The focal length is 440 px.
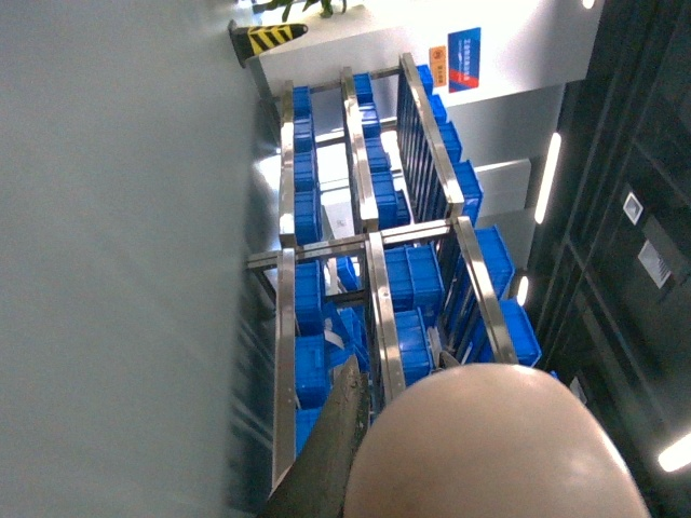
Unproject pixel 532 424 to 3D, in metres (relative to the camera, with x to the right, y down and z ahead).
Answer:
(0.034, 0.030, 0.083)

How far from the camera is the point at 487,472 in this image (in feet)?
0.26

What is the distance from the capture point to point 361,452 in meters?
0.09

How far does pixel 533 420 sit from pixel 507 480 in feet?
0.04

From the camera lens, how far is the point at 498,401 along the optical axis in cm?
8.8

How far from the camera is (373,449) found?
0.286ft

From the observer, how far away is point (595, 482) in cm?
7.6

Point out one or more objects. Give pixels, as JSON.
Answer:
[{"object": "shelf", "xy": [373, 227]}]

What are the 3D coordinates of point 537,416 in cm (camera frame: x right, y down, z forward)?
(3.6, 2.9, 8.4)

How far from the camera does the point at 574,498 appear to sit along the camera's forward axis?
7.5 cm

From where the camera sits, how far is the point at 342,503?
0.08m

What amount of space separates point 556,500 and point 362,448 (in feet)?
0.12

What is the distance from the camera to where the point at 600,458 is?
0.08 meters
